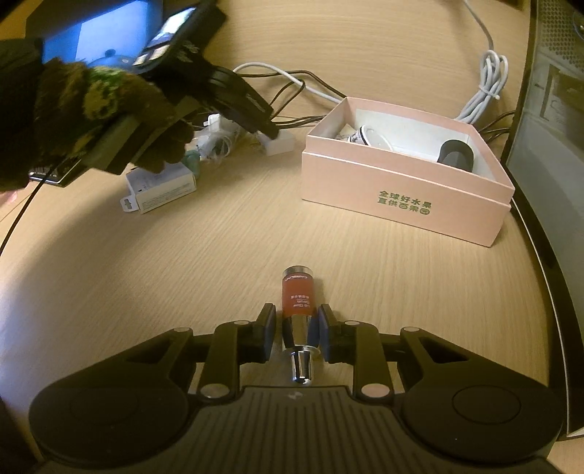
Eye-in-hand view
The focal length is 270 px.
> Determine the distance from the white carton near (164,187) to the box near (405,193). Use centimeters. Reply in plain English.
A straight line from the white carton near (164,187) to the box near (405,193) would be 23.5 cm long.
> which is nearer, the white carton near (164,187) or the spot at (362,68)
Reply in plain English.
From the camera's viewpoint, the closer of the white carton near (164,187) and the spot at (362,68) is the white carton near (164,187).
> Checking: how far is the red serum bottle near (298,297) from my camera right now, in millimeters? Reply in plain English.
Measured from the camera, the red serum bottle near (298,297) is 136 mm away.
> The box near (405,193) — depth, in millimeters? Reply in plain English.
The depth of the box near (405,193) is 221 mm.
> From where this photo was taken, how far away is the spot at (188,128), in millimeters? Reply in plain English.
From where the picture was taken, the spot at (188,128) is about 242 mm away.
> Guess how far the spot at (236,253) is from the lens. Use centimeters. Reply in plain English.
In camera coordinates, the spot at (236,253) has a depth of 21.5 cm.
